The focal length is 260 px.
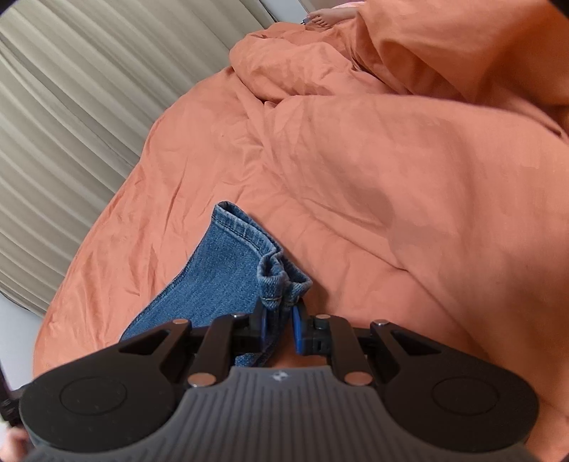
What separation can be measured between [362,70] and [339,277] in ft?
0.671

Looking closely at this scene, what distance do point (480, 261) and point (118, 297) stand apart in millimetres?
444

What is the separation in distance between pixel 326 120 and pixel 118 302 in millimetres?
385

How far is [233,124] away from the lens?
1.173 ft

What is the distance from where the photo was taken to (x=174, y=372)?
65 mm

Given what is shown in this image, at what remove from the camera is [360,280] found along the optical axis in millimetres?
151

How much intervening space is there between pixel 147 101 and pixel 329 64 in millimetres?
1221

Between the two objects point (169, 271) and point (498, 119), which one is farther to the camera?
point (169, 271)

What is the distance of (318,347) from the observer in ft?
0.300

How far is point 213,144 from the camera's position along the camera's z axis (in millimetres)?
386

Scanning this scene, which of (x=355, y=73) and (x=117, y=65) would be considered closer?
(x=355, y=73)

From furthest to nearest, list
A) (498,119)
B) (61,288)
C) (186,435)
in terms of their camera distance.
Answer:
1. (61,288)
2. (498,119)
3. (186,435)

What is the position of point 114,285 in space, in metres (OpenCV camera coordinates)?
(-0.297, 0.079, 0.382)

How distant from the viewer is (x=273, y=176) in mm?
261

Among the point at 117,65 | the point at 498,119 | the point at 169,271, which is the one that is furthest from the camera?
the point at 117,65

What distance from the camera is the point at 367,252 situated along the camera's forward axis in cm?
16.0

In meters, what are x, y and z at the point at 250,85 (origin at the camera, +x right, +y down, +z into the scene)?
(-0.058, -0.242, 0.363)

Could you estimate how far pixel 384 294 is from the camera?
13.5 cm

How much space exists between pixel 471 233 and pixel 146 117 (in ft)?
4.632

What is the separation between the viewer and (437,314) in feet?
0.369

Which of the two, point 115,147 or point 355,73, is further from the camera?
point 115,147

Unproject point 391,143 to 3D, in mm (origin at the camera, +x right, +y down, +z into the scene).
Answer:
(51, -48, 118)

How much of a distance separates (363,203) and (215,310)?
0.422 ft
